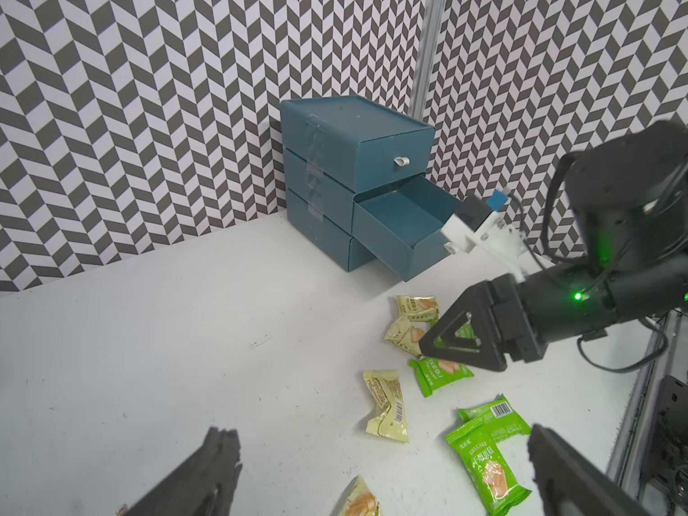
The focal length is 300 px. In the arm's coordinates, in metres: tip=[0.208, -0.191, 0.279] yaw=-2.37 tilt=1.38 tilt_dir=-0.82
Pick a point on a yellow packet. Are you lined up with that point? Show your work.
Yellow packet: at (386, 424)
Where the gripper would land if lowered vertically: below the image
Error right in the image ≈ 0.057 m
Error up in the image ≈ 0.126 m
Image right, in the arm's axes = (cos(yaw), sin(yaw)) = (cos(-2.37), sin(-2.37)) = (-0.717, -0.697)
Image up, in the arm's axes = (-sin(yaw), cos(yaw)) = (0.697, -0.717)
Move = error right × image right + error up × image up = 0.057 × (-0.717, -0.697) + 0.126 × (0.697, -0.717) = (0.047, -0.130) m
Goal = tip + move = (0.208, -0.191) + (0.047, -0.130) = (0.255, -0.321) m
Length of the move = √(0.047² + (-0.130)²) = 0.138 m
Lined up (within 0.02 m)? 0.138 ≥ 0.02, so no
